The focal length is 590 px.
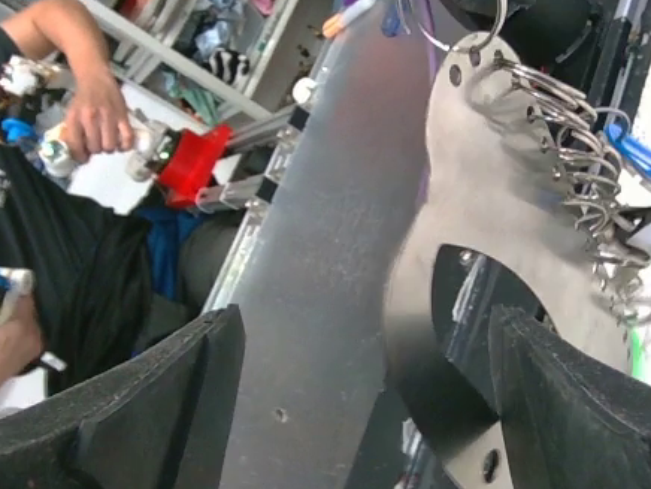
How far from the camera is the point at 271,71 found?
7.682 feet

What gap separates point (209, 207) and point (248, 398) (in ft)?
1.521

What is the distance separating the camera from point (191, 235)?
109.1cm

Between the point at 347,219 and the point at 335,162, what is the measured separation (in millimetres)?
116

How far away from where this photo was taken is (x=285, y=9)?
7.232 feet

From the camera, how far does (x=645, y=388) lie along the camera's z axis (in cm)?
8.7

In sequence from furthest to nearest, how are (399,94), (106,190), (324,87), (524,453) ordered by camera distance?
(106,190), (324,87), (399,94), (524,453)

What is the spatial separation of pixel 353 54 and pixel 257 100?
1.530 m

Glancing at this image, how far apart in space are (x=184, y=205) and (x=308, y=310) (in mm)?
568

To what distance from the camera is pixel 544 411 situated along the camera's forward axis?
9.9 centimetres

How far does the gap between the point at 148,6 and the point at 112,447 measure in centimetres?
208.9

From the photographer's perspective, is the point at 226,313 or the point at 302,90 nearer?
the point at 226,313

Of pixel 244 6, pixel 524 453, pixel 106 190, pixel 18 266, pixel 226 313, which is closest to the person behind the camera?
pixel 524 453

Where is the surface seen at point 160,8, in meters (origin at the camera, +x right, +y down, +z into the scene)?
(-0.534, -0.770, 1.970)

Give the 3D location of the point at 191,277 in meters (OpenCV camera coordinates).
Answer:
(-0.230, 0.058, 1.050)

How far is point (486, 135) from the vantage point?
16.6cm

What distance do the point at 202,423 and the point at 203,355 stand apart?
0.014m

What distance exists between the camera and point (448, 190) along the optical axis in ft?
0.527

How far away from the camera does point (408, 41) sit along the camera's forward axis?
0.680 meters

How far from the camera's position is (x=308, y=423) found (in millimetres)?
510

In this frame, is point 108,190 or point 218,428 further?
point 108,190

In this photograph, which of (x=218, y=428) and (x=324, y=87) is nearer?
(x=218, y=428)

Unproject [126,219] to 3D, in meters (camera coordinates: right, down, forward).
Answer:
(-0.364, -0.047, 1.120)
